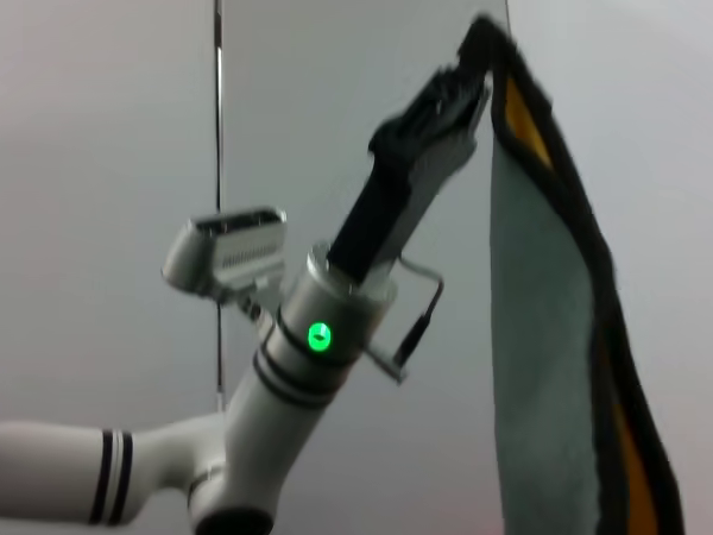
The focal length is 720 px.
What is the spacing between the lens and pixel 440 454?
31.23 inches

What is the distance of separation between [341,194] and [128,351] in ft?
0.98

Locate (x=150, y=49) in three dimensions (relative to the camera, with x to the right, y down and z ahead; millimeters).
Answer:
(-233, -247, 827)

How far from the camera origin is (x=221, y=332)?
76.2cm

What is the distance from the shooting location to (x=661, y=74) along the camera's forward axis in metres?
0.77

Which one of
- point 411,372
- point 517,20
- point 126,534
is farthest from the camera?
point 517,20

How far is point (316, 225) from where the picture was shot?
2.729 ft

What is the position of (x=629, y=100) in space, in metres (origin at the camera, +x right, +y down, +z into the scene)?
(0.307, -0.188, 0.812)

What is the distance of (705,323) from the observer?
706 mm

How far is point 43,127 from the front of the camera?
0.76 m

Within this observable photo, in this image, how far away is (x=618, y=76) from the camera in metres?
0.83

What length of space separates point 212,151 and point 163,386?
0.879 ft

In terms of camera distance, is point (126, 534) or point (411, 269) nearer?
point (126, 534)

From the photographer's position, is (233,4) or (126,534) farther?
(233,4)

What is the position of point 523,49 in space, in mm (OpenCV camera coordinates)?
(231, -302, 1001)

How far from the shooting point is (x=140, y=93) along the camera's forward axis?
80.9cm

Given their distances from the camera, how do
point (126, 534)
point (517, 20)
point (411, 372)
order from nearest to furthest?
point (126, 534) → point (411, 372) → point (517, 20)

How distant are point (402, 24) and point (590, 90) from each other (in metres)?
0.26

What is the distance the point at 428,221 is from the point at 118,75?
390 millimetres

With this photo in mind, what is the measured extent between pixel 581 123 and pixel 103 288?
585 mm

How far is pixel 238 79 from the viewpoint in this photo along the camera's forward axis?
85.4 cm

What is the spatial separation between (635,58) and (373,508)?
22.40 inches
